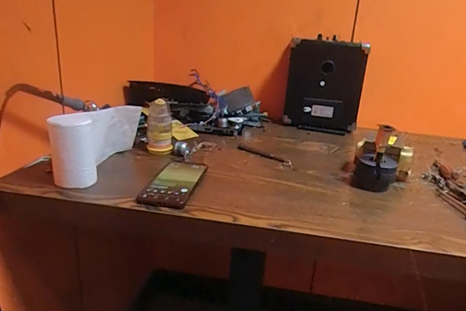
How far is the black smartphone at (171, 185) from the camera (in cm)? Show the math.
Edge pixels: (136, 202), (207, 166)
Real span parallel to the image plane ≈ 13.5 cm
Span in pixels = sqrt((207 - 136)^2 + (202 - 166)^2) = 80 px
Focal length ≈ 360 px
Distance from the camera = focal length * real span / span in pixels = 360 * 13.5 / 80 = 60.8 cm
